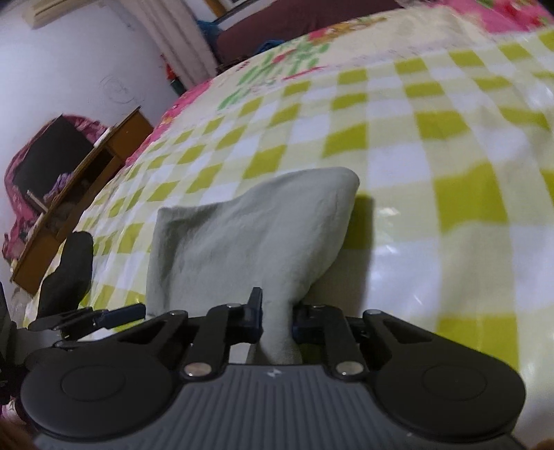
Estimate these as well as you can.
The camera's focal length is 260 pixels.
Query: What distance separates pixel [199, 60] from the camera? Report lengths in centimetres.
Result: 193.9 cm
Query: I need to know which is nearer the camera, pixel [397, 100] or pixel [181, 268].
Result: pixel [181, 268]
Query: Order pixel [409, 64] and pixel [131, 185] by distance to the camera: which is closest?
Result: pixel [409, 64]
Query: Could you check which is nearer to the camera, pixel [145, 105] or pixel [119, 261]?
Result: pixel [119, 261]
